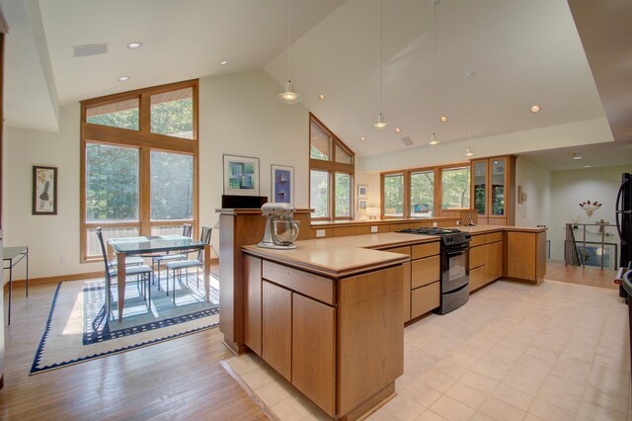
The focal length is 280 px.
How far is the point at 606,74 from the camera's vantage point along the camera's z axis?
253 centimetres

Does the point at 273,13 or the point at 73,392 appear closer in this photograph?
the point at 73,392

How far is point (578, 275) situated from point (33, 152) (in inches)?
371

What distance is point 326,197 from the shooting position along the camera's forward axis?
848cm

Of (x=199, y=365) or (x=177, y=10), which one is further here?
(x=177, y=10)

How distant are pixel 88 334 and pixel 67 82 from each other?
3381mm

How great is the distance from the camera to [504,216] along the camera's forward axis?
627 cm

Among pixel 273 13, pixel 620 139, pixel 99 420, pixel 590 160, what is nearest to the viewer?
pixel 99 420

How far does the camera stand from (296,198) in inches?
290

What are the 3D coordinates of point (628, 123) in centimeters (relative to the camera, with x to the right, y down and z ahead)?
(425, -119, 387)

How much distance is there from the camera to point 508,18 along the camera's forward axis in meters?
3.87

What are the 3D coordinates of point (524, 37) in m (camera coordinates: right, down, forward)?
(2.96, -2.45, 4.03)

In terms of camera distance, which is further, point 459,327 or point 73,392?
point 459,327

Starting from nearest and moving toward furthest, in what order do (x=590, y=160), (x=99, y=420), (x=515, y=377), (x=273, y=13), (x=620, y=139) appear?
(x=99, y=420), (x=515, y=377), (x=273, y=13), (x=620, y=139), (x=590, y=160)

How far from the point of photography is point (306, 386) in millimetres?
1692

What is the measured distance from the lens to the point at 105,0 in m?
2.55

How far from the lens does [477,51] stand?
4.48m

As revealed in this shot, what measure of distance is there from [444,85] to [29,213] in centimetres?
731

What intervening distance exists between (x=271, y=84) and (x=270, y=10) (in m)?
2.98

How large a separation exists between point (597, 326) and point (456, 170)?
501 centimetres

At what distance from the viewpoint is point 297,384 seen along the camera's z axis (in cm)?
176

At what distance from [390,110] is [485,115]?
1896 millimetres

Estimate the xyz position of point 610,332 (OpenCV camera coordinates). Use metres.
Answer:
(2.88, 1.19, 2.78)
